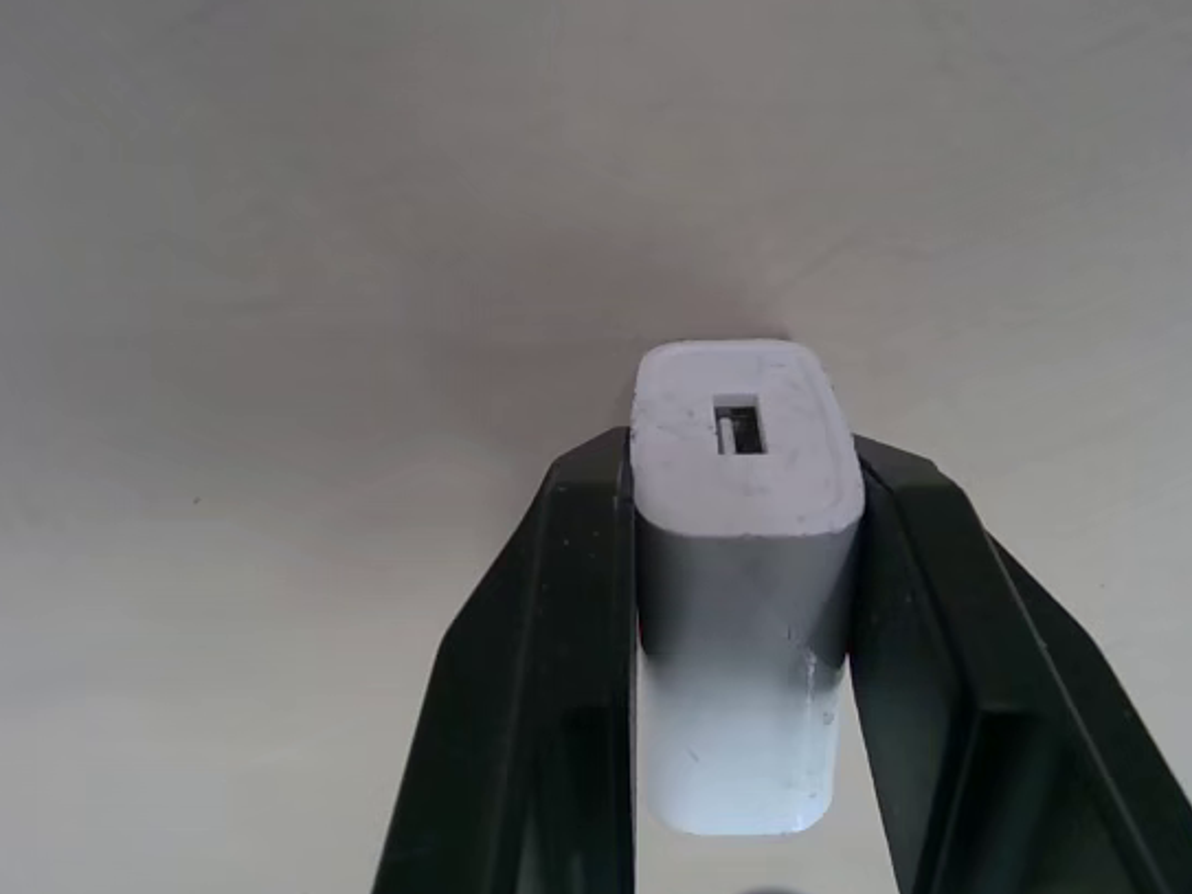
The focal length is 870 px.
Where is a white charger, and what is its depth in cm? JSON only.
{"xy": [743, 600], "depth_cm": 8.0}
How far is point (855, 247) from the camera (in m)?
0.097
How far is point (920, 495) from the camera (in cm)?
7.7
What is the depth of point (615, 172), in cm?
9.2
